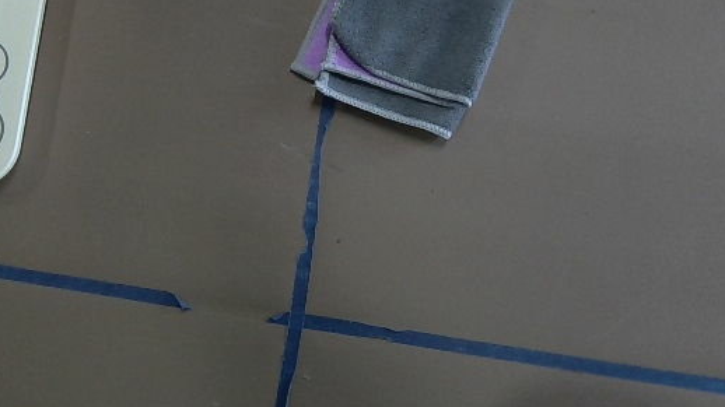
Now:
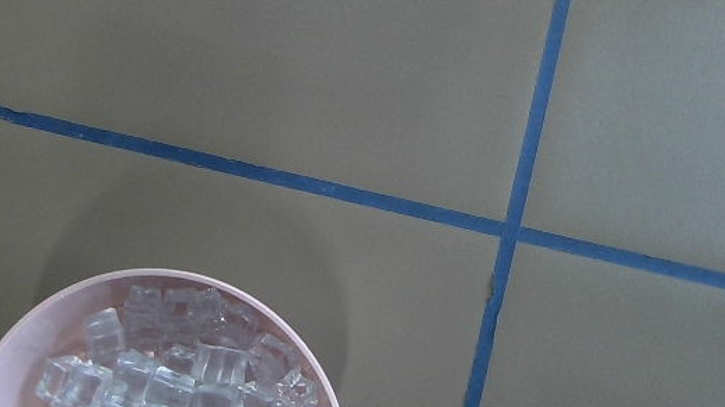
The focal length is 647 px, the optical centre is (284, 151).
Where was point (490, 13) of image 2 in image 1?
out of view
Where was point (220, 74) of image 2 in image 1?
[594, 278]
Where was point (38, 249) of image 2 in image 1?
out of view
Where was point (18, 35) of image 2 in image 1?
[388, 254]
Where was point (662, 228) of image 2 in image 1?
out of view
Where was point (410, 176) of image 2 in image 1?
out of view
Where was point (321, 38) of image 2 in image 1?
[689, 234]
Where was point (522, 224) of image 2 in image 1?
out of view
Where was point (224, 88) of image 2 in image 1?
[600, 292]
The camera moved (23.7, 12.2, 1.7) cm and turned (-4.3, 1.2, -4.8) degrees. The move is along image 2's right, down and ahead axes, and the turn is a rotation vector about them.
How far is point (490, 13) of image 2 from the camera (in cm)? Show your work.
Same point in image 1: out of view, so can't triangulate
Depth by eye ≈ 42.8 cm
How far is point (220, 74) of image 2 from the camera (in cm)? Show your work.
Same point in image 1: (594, 278)
Lens distortion: small
With the camera's turn undone = (594, 278) rotated by (4.3, -1.2, 4.8) degrees = (564, 252)
Disparity in x = 564 - 220 = 344 px
Pixels from centre = 564 - 284 = 280 px
Depth = (focal length * move right - pixels from centre * move ahead) / disparity = (647 * 23.7 - 280 * 1.7) / 344 = (15333.9 - 476) / 344 = 14857.9 / 344 = 43.2 cm
